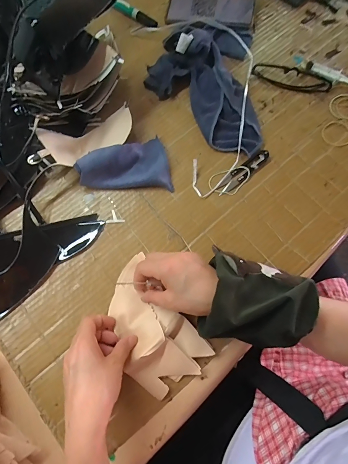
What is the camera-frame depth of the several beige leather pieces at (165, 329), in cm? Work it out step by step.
Opposite edges: (123, 268), (200, 375)
True size across the view ≈ 17.6 cm
Size in pixels = √((200 − 123)² + (375 − 268)²) = 132 px
Focal length ≈ 280 px
Distance = focal length × true size / size in pixels = 280 × 17.6 / 132 = 37.3 cm
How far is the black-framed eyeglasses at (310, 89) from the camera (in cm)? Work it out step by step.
Opposite edges: (251, 70), (332, 86)
True size across the view ≈ 14.2 cm
Size in pixels = √((332 − 251)² + (86 − 70)²) = 83 px
Distance = focal length × true size / size in pixels = 280 × 14.2 / 83 = 47.9 cm
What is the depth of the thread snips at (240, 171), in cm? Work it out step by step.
Opposite edges: (219, 194), (266, 150)
True size across the view ≈ 10.3 cm
Size in pixels = √((266 − 219)² + (194 − 150)²) = 64 px
Distance = focal length × true size / size in pixels = 280 × 10.3 / 64 = 45.1 cm
